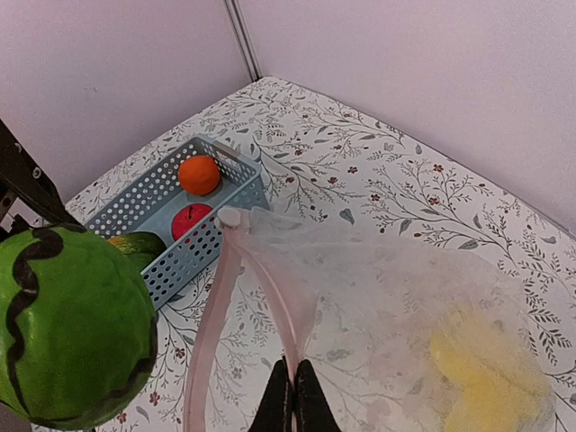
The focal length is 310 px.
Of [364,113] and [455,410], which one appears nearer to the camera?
[455,410]

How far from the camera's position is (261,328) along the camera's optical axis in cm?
36.3

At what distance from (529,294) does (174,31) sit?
934mm

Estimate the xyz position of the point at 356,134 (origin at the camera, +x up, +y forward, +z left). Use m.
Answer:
(0.153, 0.569, -0.130)

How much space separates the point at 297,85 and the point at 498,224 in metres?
0.600

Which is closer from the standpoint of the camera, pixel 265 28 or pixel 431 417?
pixel 431 417

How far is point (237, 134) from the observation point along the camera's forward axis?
26.27 inches

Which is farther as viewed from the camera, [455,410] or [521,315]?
[521,315]

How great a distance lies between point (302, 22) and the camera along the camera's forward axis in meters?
0.584

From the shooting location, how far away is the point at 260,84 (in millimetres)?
822

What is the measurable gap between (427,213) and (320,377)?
0.880 feet

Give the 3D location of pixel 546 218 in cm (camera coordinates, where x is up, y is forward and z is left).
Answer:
(-0.7, 35.1, -39.0)

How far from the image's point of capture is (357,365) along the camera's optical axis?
302mm

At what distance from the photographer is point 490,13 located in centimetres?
27.4

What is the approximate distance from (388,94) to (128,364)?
57.9cm

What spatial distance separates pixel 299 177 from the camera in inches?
20.62

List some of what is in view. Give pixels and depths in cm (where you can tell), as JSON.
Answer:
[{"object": "yellow toy banana", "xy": [486, 369], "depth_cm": 25.2}, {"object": "pale pinkish zipper", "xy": [209, 332]}]

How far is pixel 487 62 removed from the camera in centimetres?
32.3
